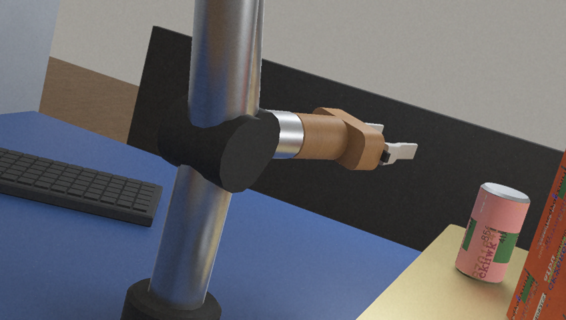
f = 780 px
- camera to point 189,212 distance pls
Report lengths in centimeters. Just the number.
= 61.5
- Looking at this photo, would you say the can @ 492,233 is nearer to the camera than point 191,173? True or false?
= False
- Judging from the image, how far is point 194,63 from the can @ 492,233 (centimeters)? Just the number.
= 56.6
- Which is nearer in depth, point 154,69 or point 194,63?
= point 194,63
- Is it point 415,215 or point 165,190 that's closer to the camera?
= point 165,190
